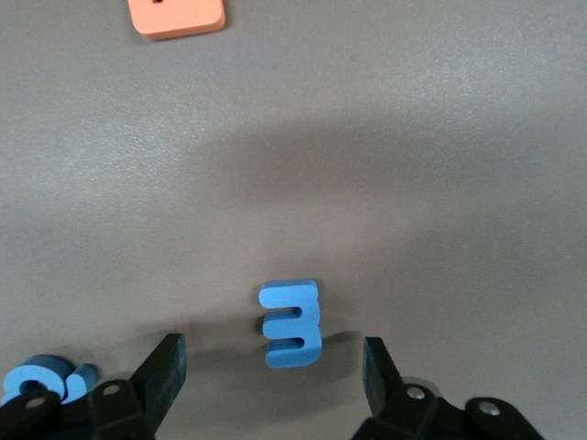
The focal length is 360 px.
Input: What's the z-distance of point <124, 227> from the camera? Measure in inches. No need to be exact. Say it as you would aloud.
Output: six inches
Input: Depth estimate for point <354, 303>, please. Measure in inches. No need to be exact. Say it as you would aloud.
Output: six inches
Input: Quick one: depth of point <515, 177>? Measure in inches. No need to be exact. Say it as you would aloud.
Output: six inches
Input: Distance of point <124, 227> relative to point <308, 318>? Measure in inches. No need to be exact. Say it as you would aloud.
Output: three inches
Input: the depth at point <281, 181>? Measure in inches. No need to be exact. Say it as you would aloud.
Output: six inches
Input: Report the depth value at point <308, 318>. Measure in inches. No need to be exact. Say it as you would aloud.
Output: six inches
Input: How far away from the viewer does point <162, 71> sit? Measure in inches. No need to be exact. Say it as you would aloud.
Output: five inches
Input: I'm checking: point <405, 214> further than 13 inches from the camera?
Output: no
